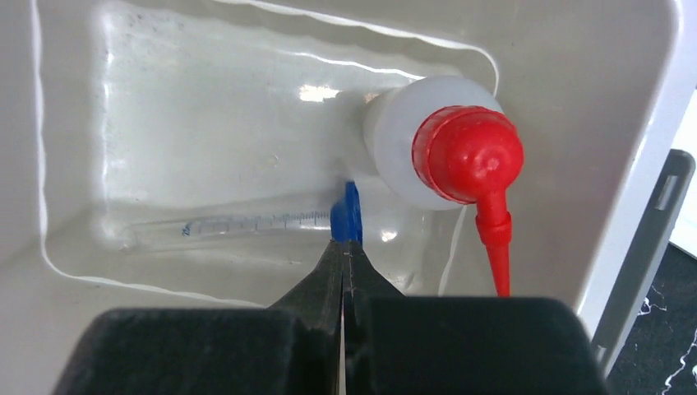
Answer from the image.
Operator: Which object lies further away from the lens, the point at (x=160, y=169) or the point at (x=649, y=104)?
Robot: the point at (x=160, y=169)
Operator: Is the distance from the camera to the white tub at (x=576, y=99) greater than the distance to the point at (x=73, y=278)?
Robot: no
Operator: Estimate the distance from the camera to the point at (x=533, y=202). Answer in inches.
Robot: roughly 6.2 inches
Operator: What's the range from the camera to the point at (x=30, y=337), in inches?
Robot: roughly 7.2 inches
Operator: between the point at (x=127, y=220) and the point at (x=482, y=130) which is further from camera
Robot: the point at (x=127, y=220)
